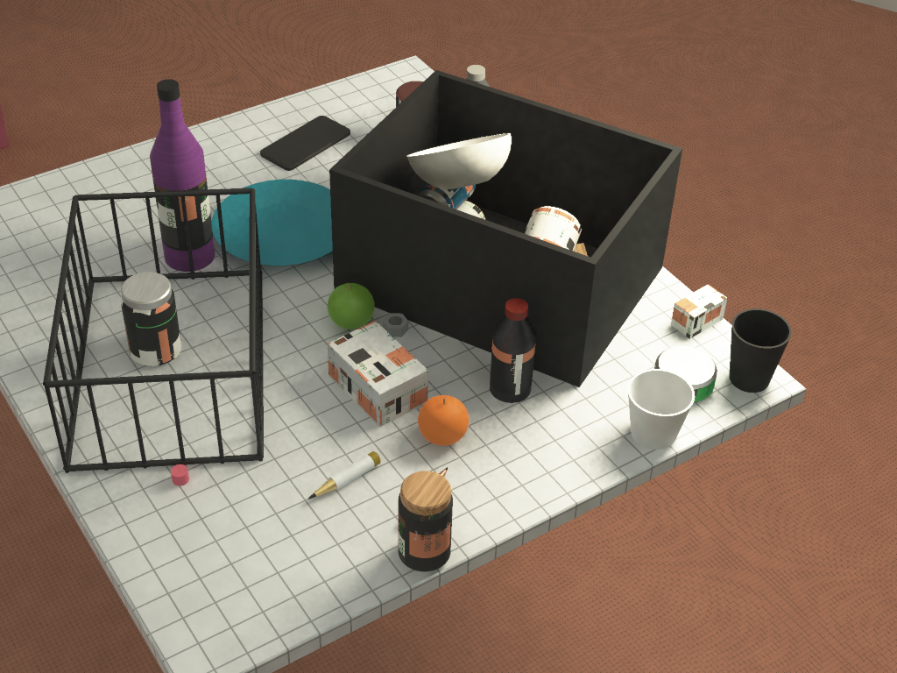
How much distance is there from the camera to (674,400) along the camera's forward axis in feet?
6.001

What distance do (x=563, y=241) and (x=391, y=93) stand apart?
0.636m

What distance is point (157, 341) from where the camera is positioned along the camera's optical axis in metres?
1.871

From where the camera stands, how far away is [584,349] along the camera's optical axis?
1852 mm

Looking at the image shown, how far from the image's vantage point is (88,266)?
6.596 feet

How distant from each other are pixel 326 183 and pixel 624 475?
2.470ft

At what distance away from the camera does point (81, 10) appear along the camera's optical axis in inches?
172.36

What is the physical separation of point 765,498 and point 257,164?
53.34 inches

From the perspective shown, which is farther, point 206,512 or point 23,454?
point 23,454

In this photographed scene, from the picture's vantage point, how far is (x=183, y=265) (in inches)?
80.74

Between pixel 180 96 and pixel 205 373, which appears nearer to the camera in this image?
pixel 205 373

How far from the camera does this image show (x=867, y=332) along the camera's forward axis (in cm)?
334.2

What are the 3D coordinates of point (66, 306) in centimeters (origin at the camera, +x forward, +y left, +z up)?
(181.5, 50.5, 4.0)

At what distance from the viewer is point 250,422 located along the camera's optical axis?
183.3cm

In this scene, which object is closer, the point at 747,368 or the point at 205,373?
the point at 205,373

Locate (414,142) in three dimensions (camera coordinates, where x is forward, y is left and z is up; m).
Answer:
(2.080, 0.051, 0.293)

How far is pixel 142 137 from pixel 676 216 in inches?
59.17

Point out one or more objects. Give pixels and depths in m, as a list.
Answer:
- can (690, 368): 1.883 m
- cup (661, 400): 1.841 m
